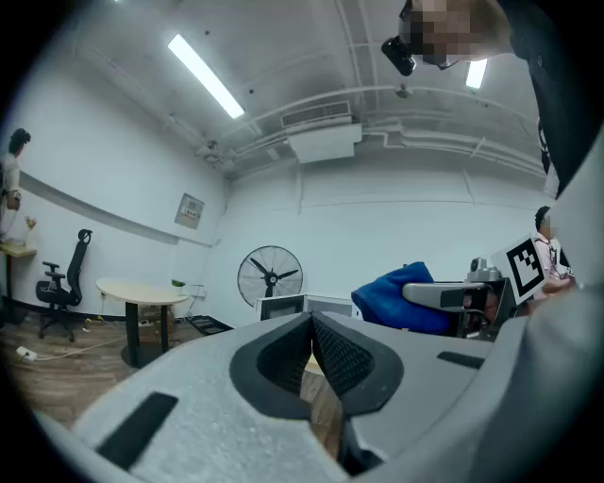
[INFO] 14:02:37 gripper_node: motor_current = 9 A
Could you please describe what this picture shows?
A fisheye view over a gripper's dark jaws shows a white-walled room with a round table, an office chair, a large fan, a blue cloth and a few people.
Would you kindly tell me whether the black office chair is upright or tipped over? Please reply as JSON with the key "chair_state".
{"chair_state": "upright"}
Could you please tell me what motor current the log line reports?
The log line reports a motor current of 9 A.
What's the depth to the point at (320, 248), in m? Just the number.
1.88
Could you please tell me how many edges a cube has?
A cube has 12 edges.
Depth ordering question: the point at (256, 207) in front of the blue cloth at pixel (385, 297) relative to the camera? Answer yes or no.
no
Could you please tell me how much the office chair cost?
Sorry, the photo can't show that.
